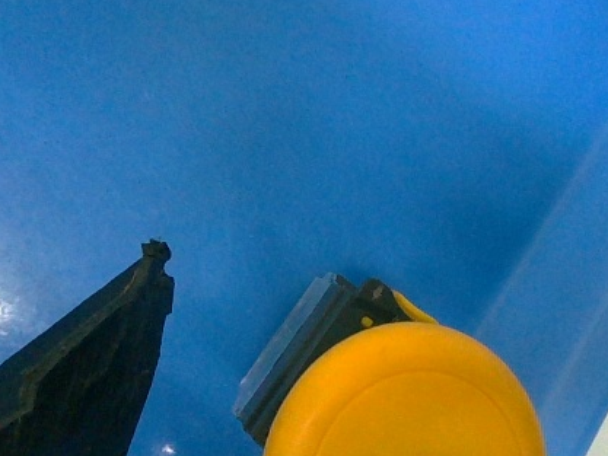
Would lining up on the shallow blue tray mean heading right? yes
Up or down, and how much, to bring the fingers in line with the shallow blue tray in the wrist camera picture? up 0.006 m
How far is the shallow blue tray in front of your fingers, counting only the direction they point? 0.081 m
